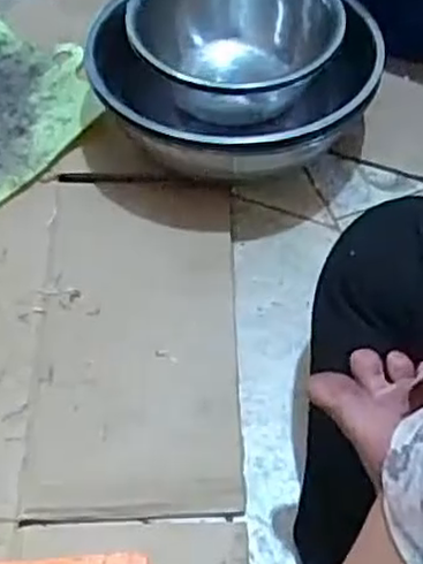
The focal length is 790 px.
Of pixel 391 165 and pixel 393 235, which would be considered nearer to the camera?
pixel 393 235

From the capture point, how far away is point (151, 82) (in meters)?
0.690

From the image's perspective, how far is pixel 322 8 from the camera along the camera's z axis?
730 millimetres

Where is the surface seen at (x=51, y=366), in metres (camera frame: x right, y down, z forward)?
(-0.126, 0.066, 0.628)

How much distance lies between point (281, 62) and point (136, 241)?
0.799 ft

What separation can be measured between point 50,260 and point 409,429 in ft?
1.236

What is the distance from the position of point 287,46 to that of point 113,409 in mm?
399

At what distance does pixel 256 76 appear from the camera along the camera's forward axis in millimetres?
797

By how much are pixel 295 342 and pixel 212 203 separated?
158 mm

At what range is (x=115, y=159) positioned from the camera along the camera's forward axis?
0.739 m

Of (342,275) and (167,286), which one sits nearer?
(342,275)

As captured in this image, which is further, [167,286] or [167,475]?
[167,286]

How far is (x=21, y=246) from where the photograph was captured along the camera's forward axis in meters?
0.704

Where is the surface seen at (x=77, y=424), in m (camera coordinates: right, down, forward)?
(-0.100, 0.106, 0.599)

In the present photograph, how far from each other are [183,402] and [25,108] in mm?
368

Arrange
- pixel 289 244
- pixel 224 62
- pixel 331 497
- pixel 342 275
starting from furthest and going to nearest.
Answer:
pixel 224 62
pixel 289 244
pixel 331 497
pixel 342 275

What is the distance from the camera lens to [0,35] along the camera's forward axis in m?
0.859

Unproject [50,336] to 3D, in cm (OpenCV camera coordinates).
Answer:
(-13.1, 4.4, 64.4)

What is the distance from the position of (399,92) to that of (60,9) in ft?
1.344

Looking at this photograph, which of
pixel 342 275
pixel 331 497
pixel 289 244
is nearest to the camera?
pixel 342 275

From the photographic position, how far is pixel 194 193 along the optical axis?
2.400 ft

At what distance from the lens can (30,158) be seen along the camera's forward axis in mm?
747

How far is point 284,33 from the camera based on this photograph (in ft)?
2.515
